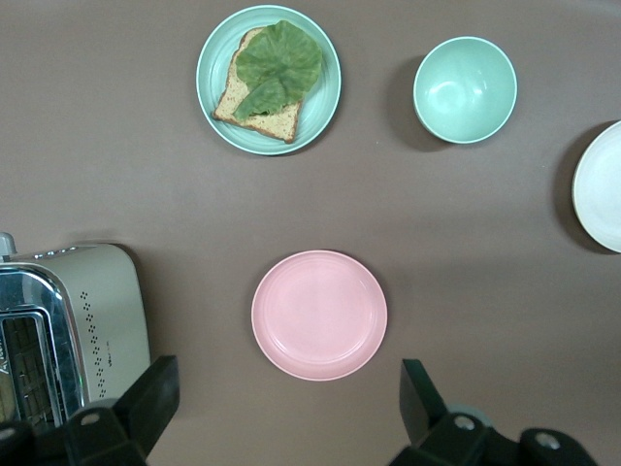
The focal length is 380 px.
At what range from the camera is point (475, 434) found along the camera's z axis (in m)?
0.10

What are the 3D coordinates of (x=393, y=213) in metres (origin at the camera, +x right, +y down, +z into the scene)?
(0.118, -0.036, 0.557)

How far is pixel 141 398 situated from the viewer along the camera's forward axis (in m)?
0.12

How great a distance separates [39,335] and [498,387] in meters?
0.63

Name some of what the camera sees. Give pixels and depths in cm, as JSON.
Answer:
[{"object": "pastel pink plate", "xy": [318, 314], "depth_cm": 57.1}]

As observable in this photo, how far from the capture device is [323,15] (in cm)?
52.6

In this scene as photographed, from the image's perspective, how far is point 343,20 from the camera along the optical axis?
1.729 ft

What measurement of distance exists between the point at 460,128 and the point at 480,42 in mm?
109

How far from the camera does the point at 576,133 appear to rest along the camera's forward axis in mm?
542

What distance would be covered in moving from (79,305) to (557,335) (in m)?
0.66

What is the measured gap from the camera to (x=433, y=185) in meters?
0.55

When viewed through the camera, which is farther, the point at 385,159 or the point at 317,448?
the point at 317,448

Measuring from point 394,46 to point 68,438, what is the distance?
569 millimetres

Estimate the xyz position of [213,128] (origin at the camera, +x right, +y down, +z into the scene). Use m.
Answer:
(-0.139, -0.152, 0.525)

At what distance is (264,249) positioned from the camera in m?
0.56

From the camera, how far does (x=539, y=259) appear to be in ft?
1.85
